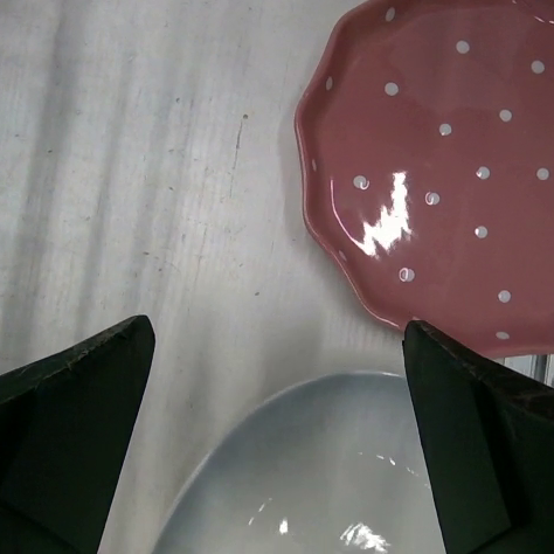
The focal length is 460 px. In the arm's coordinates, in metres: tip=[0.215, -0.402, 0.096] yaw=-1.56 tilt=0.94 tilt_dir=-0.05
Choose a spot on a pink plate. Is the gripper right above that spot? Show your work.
Pink plate: pixel (486, 133)
Going straight down, the gripper lands at: (269, 319)
Gap right in the picture ~ 0.110 m
Gap up in the picture ~ 0.096 m
Picture right, in the arm's axes = (cos(yaw), sin(yaw)) = (cos(-1.56), sin(-1.56)) = (0.011, -1.000)
Picture up, in the arm's axes = (-sin(yaw), cos(yaw)) = (1.000, 0.011)
Move = gap right * picture right + gap up * picture up = 0.110 * (0.011, -1.000) + 0.096 * (1.000, 0.011) = (0.097, -0.109) m
Goal = tip + move = (0.215, -0.402) + (0.097, -0.109) = (0.312, -0.511) m
Distance to move = sqrt(0.097**2 + (-0.109)**2) = 0.146 m
Lined up (within 0.02 m)? 0.146 >= 0.02, so no
